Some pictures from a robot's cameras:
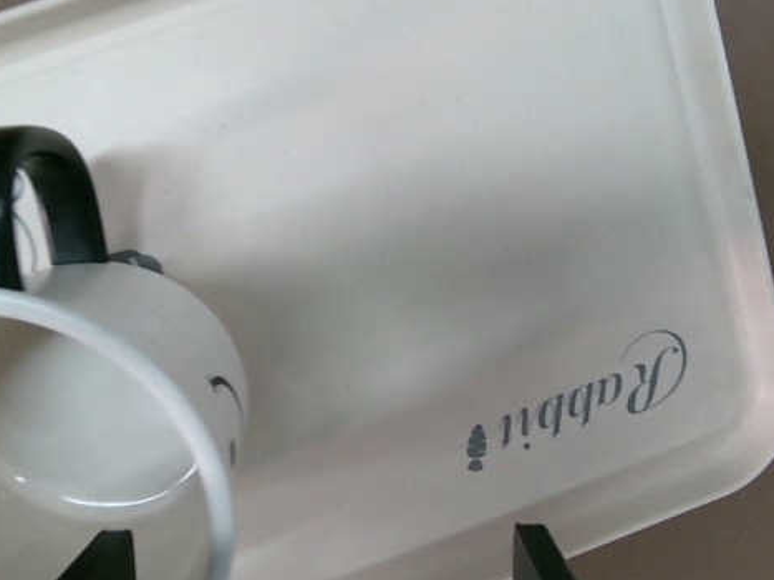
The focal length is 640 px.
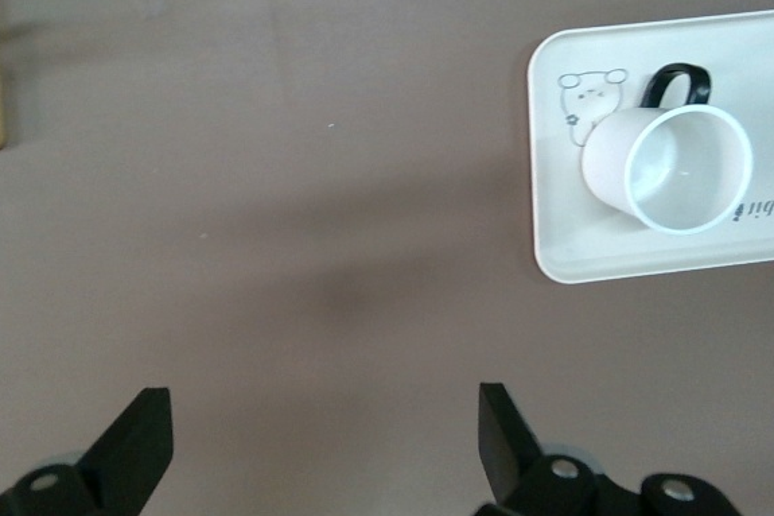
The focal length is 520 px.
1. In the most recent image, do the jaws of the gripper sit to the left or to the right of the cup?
left
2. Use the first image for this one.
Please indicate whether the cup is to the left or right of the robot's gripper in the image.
left
